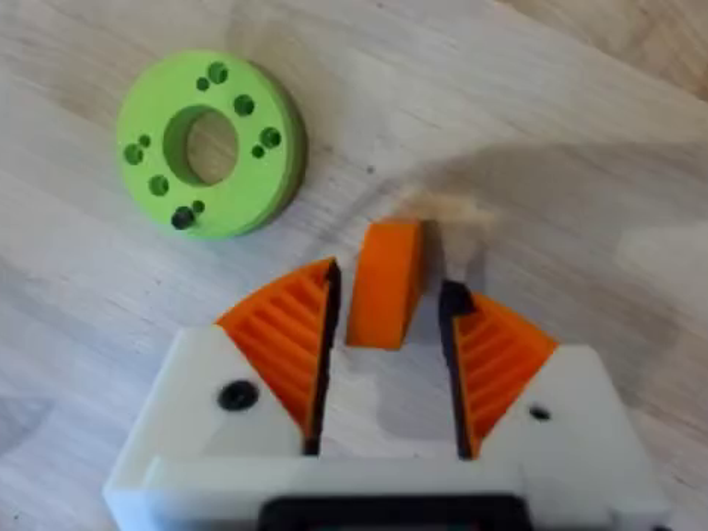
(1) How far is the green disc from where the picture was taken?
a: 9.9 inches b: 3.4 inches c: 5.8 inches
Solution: a: 9.9 inches
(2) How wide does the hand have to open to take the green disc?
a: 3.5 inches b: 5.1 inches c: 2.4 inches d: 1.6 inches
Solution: a: 3.5 inches
